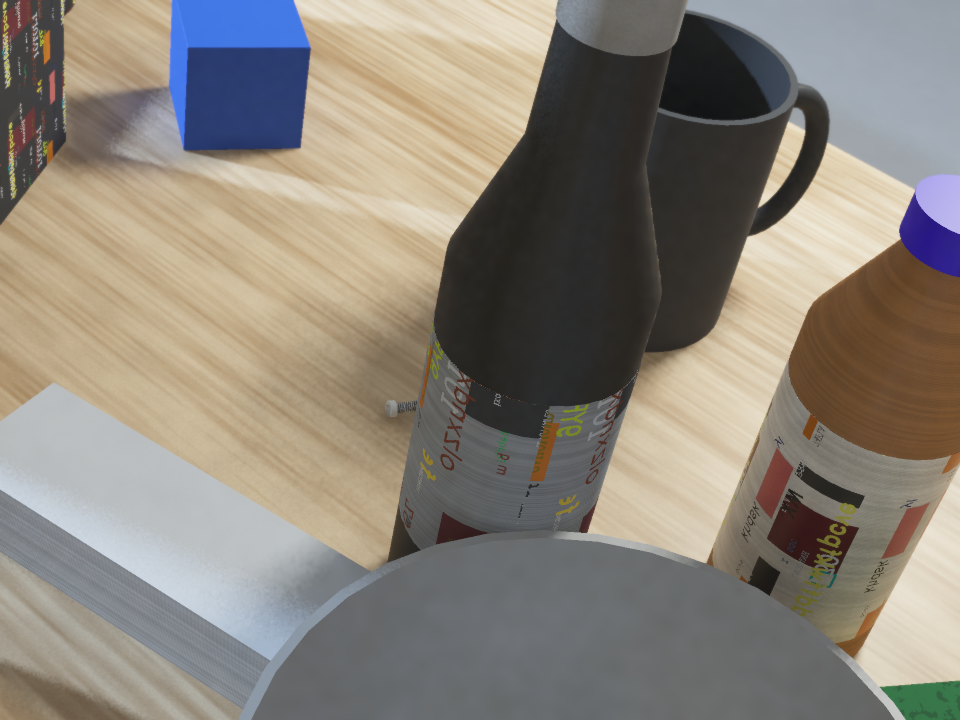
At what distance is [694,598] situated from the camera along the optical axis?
0.440m

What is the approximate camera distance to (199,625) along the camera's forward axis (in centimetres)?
43.9

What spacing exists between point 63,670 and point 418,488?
0.395 ft

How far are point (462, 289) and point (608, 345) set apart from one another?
4.1 centimetres

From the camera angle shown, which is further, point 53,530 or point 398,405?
point 398,405

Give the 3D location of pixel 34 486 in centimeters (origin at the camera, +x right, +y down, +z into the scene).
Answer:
(-13.7, 3.9, 46.2)

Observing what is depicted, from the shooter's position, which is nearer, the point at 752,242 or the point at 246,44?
the point at 246,44

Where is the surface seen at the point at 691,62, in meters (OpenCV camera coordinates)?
(0.086, -0.121, 0.608)

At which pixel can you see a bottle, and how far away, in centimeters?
(546, 295), 38.3 centimeters

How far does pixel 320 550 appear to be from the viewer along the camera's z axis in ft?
1.516

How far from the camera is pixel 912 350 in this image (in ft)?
1.365

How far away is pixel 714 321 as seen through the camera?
0.622 m

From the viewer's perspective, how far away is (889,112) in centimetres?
210.6

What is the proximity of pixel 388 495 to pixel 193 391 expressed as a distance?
8.4cm

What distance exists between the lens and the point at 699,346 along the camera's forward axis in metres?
0.616

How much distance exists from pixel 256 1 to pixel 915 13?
6.246 ft

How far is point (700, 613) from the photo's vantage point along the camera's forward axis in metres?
0.441

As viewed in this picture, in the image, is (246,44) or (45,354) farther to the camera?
(246,44)
